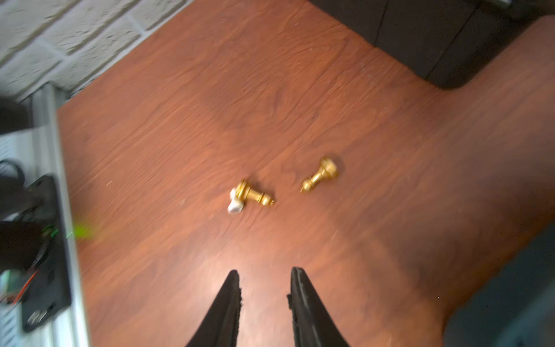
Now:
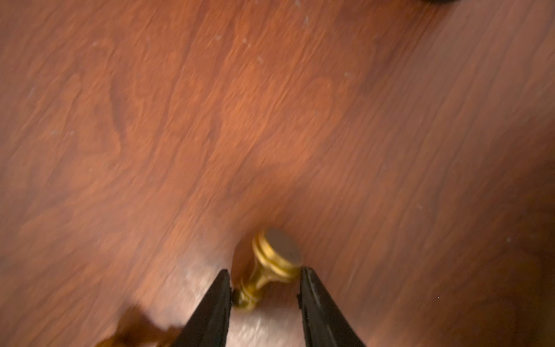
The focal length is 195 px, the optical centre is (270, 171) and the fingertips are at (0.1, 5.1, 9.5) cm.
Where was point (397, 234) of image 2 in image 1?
[392, 187]
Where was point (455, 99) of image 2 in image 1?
[442, 133]
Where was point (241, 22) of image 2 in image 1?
[340, 78]
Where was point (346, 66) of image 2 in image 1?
[386, 105]
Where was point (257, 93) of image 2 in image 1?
[339, 107]
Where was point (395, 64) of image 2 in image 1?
[412, 110]
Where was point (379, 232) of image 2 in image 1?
[382, 183]
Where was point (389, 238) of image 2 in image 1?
[387, 188]
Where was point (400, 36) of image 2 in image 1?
[418, 99]
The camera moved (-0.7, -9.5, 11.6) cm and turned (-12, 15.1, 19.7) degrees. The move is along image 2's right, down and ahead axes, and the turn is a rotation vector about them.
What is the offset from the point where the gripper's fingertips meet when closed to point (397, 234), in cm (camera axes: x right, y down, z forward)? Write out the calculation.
Match in image 1: (392, 187)
Lens distortion: small
Without the rotation = (392, 187) rotated by (12, -15.1, -19.7) degrees = (324, 117)
Parallax in y = 117 − 234 = -117 px
Pixels from centre = 117 − 171 = -54 px
Depth = (focal length × move down − pixels from centre × move ahead) ÷ parallax = (195 × (-9.5) − (-54) × 11.6) ÷ (-117) = (-1852.5 − (-626.4)) ÷ (-117) = -1226.1 ÷ (-117) = 10.5 cm
Right of the camera ≈ 7.0 cm
Down from the camera ≈ 3.1 cm
Offset = (right, down, depth) − fingertips = (7.0, 3.1, 10.5) − (0.1, 5.1, 9.5) = (6.9, -2.0, 1.0) cm
Between the fingers? no
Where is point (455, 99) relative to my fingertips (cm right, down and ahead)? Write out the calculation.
Match in image 1: (442, 133)
Lens distortion: small
Without the rotation = (442, 133) rotated by (12, -15.1, -19.7) degrees = (351, 54)
Parallax in x = 351 − 455 = -104 px
Pixels from centre = 351 − 270 = 81 px
Depth = (focal length × move right − pixels from centre × move ahead) ÷ parallax = (195 × (-0.7) − 81 × 11.6) ÷ (-104) = (-136.5 − 939.6) ÷ (-104) = -1076.1 ÷ (-104) = 10.3 cm
Right of the camera ≈ 9.8 cm
Down from the camera ≈ -3.6 cm
Offset = (right, down, depth) − fingertips = (9.8, -3.6, 10.3) − (0.1, 5.1, 9.5) = (9.7, -8.7, 0.8) cm
Between the fingers? no
